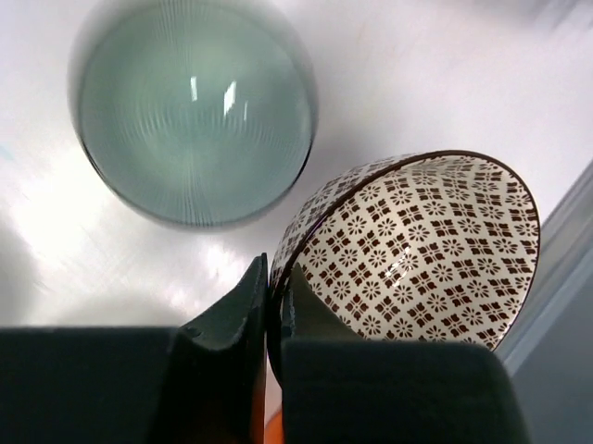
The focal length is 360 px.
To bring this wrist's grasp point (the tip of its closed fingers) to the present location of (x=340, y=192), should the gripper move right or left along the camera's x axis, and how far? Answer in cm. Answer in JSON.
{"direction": "right", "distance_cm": 2.0}

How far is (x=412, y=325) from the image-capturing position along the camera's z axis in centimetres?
17.0

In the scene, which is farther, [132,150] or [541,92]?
[541,92]

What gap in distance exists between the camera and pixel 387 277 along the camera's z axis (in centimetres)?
17.7

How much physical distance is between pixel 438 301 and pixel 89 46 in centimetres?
22.6

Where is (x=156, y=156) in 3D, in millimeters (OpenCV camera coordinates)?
(-75, -36, 195)

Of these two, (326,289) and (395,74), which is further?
(395,74)

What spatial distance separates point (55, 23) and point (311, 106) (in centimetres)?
15.1

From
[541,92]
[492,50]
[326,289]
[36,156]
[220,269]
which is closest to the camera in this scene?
[326,289]

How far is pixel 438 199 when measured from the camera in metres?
0.160

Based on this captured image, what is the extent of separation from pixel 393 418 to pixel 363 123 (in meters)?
0.250

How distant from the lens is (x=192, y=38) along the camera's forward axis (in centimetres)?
19.0

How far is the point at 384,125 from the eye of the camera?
0.264m

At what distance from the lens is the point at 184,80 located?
194 mm

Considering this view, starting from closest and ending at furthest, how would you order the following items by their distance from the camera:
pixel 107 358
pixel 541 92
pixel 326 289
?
pixel 107 358, pixel 326 289, pixel 541 92

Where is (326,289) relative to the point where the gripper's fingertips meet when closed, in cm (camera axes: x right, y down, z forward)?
(2.0, 1.2, 1.8)

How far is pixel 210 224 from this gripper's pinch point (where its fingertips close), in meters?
0.051

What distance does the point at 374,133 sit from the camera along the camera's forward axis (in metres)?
0.263

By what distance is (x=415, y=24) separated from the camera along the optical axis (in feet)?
0.840

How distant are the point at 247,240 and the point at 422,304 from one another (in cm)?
12.4

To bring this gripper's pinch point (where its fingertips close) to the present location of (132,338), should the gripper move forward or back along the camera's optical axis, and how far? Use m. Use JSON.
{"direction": "back", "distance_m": 0.116}

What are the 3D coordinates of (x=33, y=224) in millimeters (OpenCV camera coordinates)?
(-149, 0, 205)

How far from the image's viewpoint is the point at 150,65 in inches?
7.11

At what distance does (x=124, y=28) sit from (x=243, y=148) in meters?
0.082

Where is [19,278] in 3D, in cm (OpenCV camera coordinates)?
(-16.0, 3.2, 20.8)

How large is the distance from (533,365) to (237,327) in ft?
1.350

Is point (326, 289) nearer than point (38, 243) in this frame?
Yes
